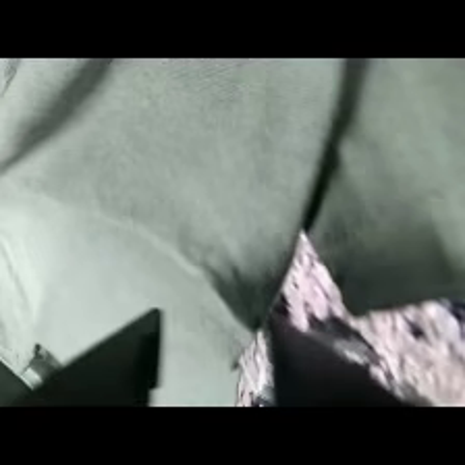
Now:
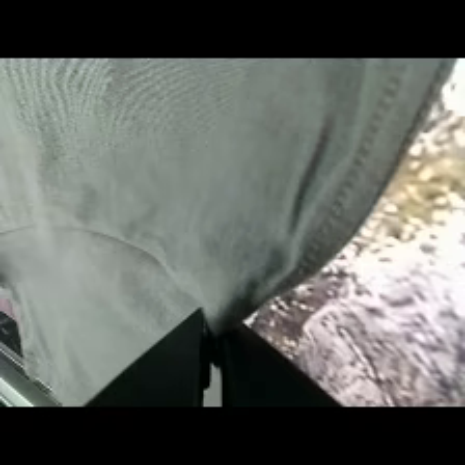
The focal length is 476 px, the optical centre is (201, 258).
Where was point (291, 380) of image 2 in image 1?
on the gripper
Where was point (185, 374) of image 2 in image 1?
on the gripper
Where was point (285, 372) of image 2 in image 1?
on the gripper
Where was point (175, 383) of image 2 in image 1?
on the gripper
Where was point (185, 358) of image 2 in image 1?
on the gripper
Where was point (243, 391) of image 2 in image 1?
on the gripper
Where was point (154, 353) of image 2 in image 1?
on the gripper
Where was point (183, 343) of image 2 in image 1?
on the gripper
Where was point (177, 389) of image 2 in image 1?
on the gripper
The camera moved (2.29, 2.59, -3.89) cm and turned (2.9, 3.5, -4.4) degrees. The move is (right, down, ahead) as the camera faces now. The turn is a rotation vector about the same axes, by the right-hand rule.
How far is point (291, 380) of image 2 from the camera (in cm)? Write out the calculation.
In image 1: it moves with the camera, so can't triangulate
Estimated depth ≈ 11.0 cm
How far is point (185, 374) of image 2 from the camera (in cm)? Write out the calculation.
In image 1: it moves with the camera, so can't triangulate
Estimated depth ≈ 11.5 cm
